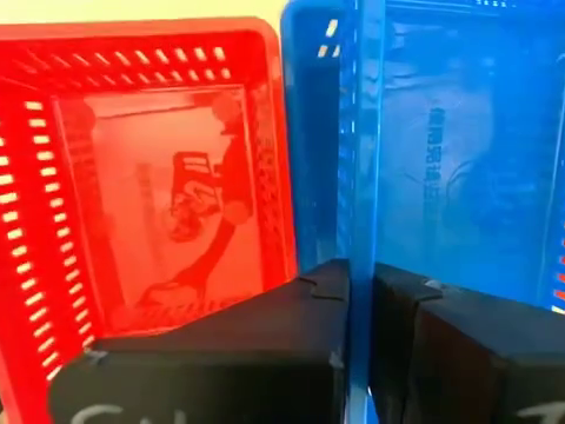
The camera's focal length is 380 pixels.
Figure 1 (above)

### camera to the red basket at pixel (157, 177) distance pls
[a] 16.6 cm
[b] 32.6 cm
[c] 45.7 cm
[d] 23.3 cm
d

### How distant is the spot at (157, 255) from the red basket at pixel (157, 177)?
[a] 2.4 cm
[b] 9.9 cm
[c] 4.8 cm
c

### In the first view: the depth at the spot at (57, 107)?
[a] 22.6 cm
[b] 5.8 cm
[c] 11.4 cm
a

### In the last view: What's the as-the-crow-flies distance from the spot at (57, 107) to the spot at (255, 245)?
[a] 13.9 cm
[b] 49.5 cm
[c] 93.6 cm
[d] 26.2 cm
a

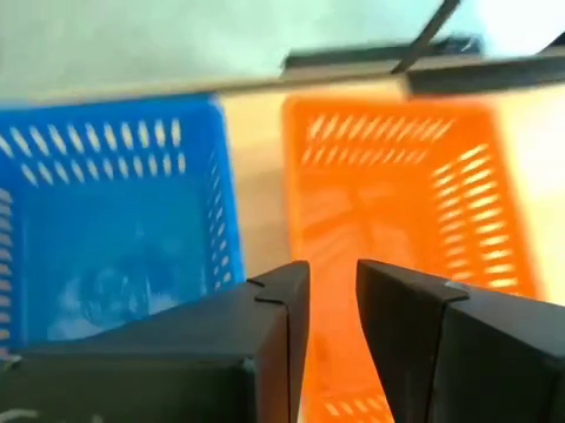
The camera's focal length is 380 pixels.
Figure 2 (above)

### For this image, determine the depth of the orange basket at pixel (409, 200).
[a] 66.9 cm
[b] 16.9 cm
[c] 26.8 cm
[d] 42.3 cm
c

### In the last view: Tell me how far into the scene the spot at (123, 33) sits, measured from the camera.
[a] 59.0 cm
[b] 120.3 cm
b

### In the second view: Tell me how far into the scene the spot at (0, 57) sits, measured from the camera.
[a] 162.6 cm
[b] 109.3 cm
b

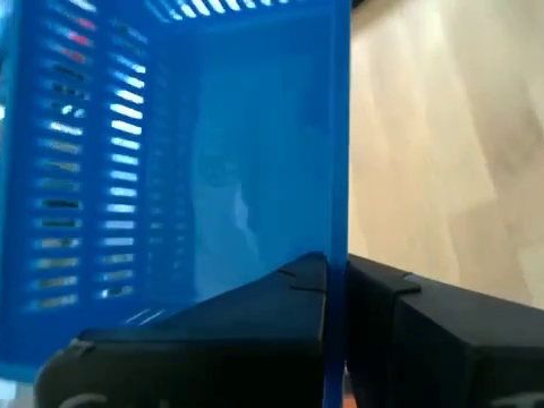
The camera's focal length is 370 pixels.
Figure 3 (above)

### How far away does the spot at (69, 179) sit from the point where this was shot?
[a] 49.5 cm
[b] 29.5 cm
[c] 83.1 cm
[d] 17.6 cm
d

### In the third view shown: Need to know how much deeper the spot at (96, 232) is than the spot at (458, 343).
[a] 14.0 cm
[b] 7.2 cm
a

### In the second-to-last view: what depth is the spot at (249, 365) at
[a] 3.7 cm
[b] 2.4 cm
a

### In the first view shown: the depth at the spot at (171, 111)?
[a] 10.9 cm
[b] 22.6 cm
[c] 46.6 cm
b

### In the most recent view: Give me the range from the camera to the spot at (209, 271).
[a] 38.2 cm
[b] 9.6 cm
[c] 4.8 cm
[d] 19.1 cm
d

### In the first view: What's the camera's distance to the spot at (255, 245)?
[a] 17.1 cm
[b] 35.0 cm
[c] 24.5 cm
c

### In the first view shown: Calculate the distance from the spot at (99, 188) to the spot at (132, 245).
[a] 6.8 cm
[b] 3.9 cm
b

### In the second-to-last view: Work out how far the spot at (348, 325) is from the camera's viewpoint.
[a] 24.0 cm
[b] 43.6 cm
a

